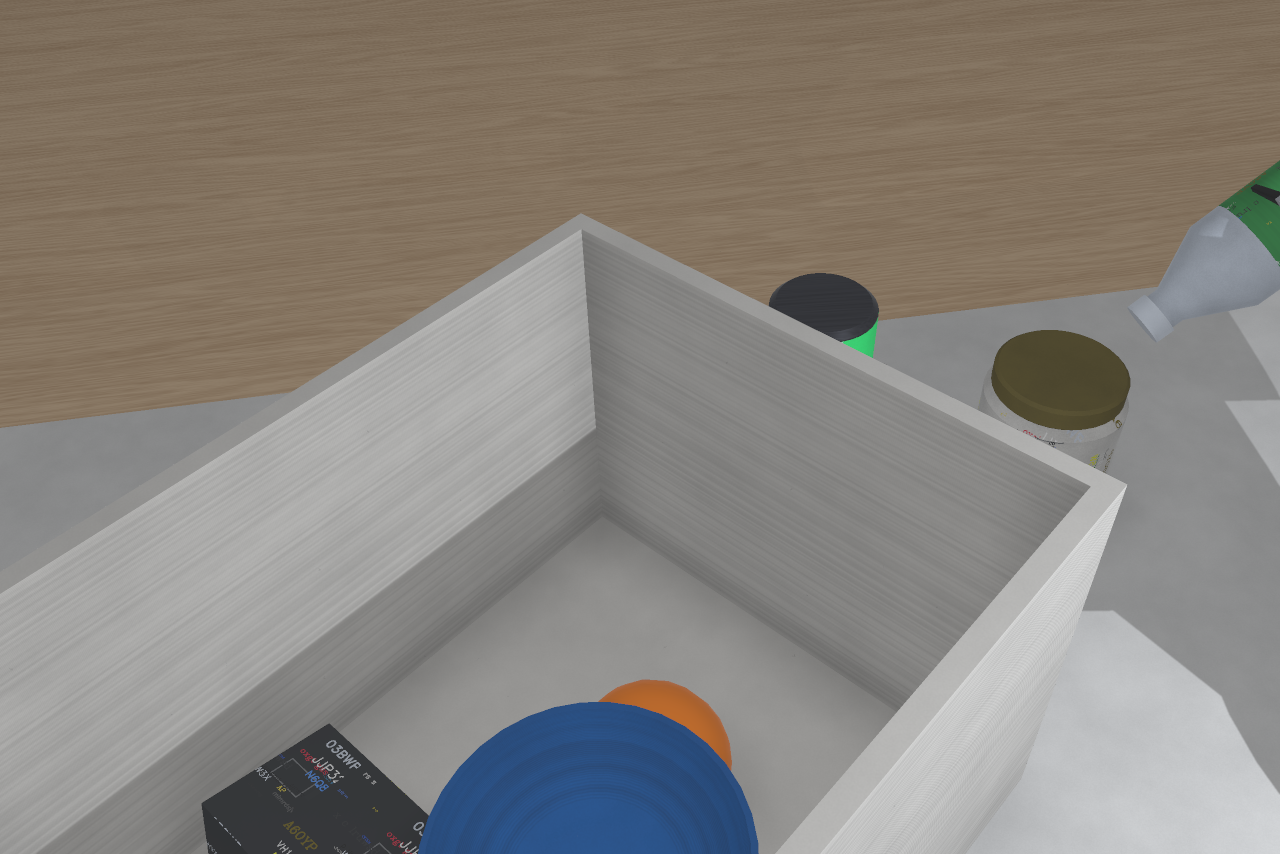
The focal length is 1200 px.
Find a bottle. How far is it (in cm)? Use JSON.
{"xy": [1219, 262], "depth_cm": 75.2}
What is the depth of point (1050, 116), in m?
2.81
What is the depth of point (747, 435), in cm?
61.1
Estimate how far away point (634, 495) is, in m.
0.72
